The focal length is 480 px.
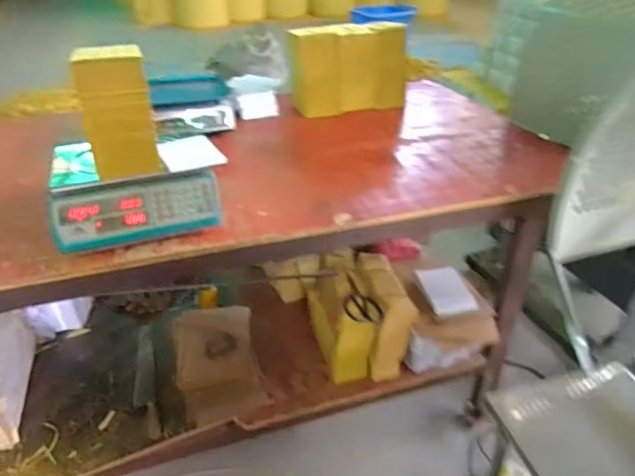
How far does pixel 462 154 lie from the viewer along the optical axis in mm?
1227

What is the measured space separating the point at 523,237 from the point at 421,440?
74.2 centimetres

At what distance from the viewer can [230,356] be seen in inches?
46.46

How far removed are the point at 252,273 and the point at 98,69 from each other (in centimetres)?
90.2

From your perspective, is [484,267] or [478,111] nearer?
[478,111]

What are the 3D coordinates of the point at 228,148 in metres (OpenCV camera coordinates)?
(-0.246, -0.247, 1.319)

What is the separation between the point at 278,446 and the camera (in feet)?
4.689

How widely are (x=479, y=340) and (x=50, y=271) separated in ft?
3.258

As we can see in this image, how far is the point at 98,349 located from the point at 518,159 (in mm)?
1392

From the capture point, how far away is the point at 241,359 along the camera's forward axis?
1.180 meters

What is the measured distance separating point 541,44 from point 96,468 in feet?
5.017

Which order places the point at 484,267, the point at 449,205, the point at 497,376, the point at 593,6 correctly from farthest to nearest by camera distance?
the point at 484,267, the point at 497,376, the point at 593,6, the point at 449,205

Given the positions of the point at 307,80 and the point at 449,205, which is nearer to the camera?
the point at 449,205

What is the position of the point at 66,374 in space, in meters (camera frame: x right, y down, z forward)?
(-0.701, 0.382, 1.331)

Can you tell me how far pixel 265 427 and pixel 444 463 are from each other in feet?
1.914

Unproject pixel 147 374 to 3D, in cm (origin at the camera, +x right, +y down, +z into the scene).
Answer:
(-45.7, 36.9, 128.3)

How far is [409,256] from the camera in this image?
55.60 inches

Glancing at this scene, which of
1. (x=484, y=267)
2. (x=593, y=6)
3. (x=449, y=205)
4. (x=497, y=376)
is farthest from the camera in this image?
(x=484, y=267)

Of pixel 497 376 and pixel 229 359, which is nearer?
pixel 229 359

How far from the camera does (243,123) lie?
141.3 centimetres

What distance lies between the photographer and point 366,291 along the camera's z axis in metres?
1.251

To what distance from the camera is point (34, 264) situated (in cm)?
84.2

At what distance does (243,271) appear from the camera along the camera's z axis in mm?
1593
